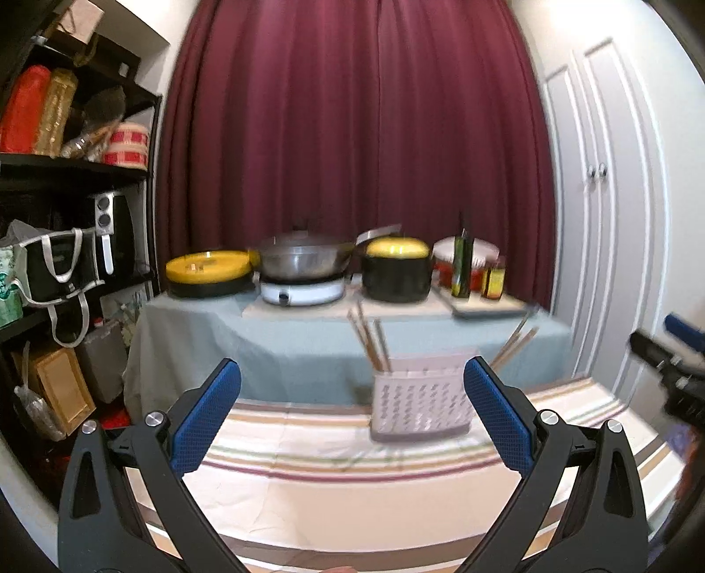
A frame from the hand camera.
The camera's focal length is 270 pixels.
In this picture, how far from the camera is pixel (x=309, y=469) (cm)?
~35.3 cm.
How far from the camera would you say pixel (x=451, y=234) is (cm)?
~109.7 cm.
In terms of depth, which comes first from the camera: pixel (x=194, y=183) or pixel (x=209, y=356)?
Pixel (x=209, y=356).
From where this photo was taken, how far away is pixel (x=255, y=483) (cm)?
~31.0 cm.
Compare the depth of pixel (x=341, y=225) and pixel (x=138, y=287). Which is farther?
Pixel (x=341, y=225).
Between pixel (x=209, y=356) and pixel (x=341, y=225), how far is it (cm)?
~74.4 cm.
